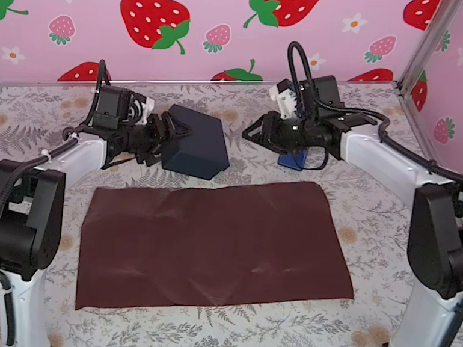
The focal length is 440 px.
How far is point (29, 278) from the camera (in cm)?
56.3
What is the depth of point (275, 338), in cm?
82.0
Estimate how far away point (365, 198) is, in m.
1.011
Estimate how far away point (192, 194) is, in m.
1.015
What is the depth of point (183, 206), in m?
1.006
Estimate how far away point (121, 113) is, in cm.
84.0
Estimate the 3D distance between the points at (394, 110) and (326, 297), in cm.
58.7
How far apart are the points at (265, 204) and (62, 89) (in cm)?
64.0
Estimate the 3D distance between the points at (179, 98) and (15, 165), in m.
0.693
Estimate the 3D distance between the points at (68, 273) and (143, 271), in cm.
15.4
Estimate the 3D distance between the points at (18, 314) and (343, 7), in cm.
98.8
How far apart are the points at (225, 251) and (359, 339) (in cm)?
29.4
